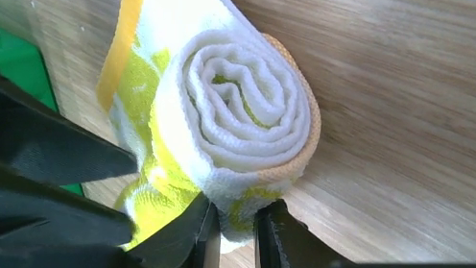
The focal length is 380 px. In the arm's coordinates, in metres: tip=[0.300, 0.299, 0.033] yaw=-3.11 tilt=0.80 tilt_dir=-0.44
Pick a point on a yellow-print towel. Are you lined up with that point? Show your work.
Yellow-print towel: pixel (203, 96)
Where the gripper would land if lowered vertically: (271, 170)
Gap right in the picture ≈ 0.005 m (as if seen from straight overhead; perspective puts the point's pixel left of the landing spot)
Gap up in the picture ≈ 0.048 m
Picture right, in the arm's axes = (cos(yaw), sin(yaw)) = (cos(-3.11), sin(-3.11)) = (-1.000, -0.032)
Picture up, in the arm's axes = (-sin(yaw), cos(yaw)) = (0.032, -1.000)
Move = gap right × picture right + gap up × picture up = 0.005 × (-1.000, -0.032) + 0.048 × (0.032, -1.000) = (-0.003, -0.048) m
New position = tip + move = (0.300, 0.299) + (-0.003, -0.048) = (0.297, 0.251) m
Length of the move = √((-0.003)² + (-0.048)²) = 0.048 m
Lined up (within 0.02 m)? 0.048 ≥ 0.02, so no
